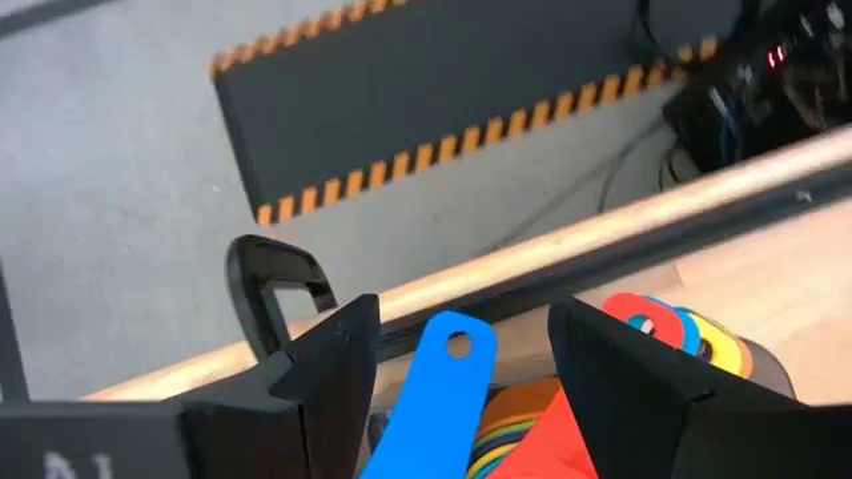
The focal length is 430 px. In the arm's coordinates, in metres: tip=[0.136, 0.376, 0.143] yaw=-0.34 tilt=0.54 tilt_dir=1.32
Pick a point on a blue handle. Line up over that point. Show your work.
Blue handle: pixel (439, 386)
Spot straight below the gripper: (464, 321)
Offset right in the picture ≈ -0.009 m
Offset up in the picture ≈ -0.025 m
Picture right, in the arm's axes = (cos(yaw), sin(yaw)) = (cos(-0.34), sin(-0.34)) = (0.943, -0.333)
Picture up, in the arm's axes = (-sin(yaw), cos(yaw)) = (0.333, 0.943)
Move = offset right × picture right + offset up × picture up = -0.009 × (0.943, -0.333) + (-0.025) × (0.333, 0.943) = (-0.017, -0.021) m
Goal = tip + move = (0.136, 0.376) + (-0.017, -0.021) = (0.119, 0.355) m
Length of the move = √((-0.017)² + (-0.021)²) = 0.027 m
Lined up already (within 0.02 m)? 0.027 ≥ 0.02, so no
